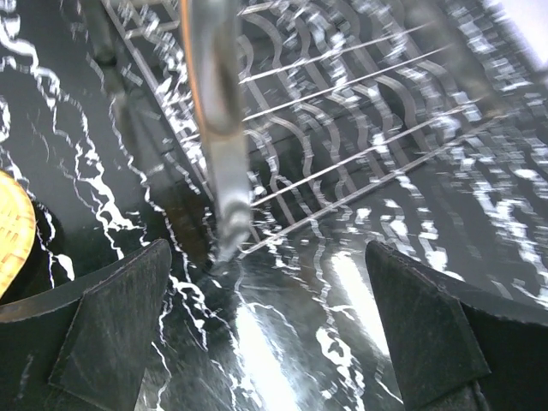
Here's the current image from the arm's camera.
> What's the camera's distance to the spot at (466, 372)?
7.6 cm
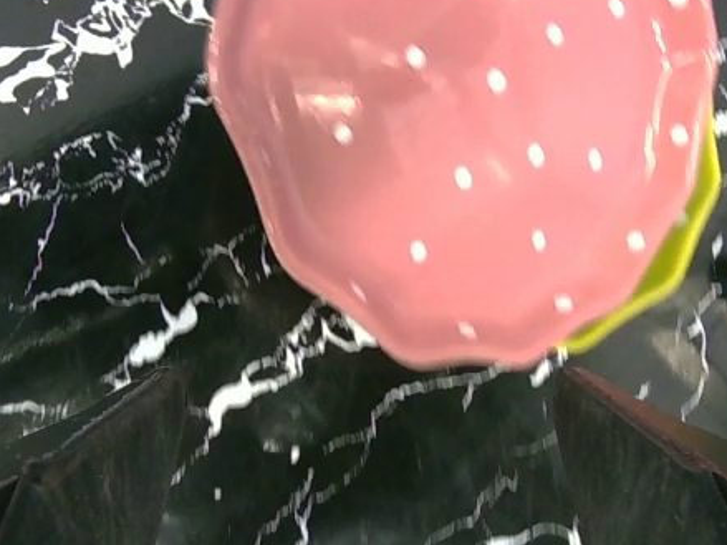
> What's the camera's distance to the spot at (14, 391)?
21.7 cm
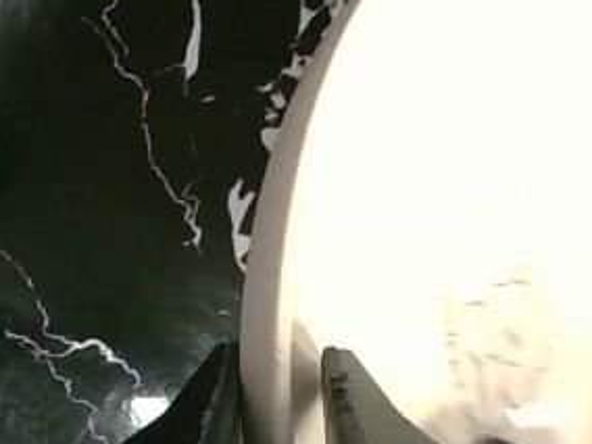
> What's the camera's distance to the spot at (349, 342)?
15.0 cm
